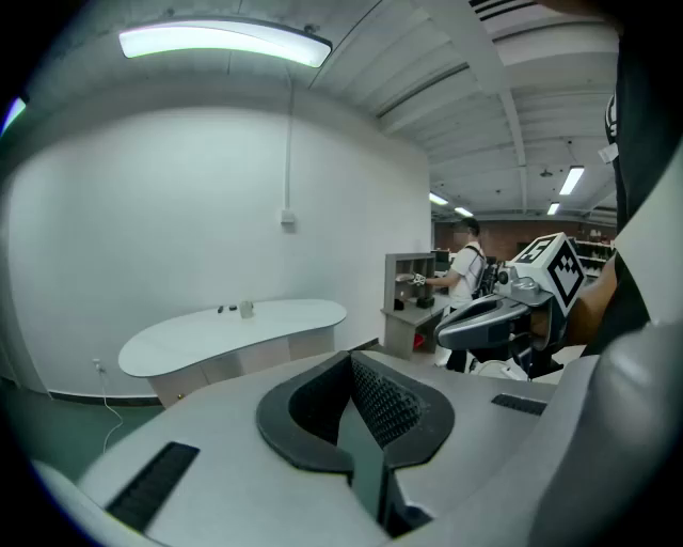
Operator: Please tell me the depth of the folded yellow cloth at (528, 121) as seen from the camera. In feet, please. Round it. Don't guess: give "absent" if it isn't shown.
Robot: absent
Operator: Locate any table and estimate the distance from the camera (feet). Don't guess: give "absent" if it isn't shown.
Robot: (203, 333), 2 feet
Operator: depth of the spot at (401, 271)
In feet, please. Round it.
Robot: ~6 feet
